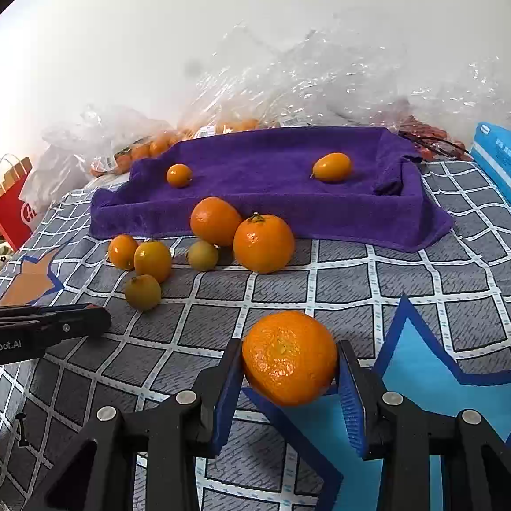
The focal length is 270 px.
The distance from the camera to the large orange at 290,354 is four inches.
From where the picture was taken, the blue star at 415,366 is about five inches away.
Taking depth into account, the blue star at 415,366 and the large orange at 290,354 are three inches apart.
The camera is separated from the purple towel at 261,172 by twelve inches.
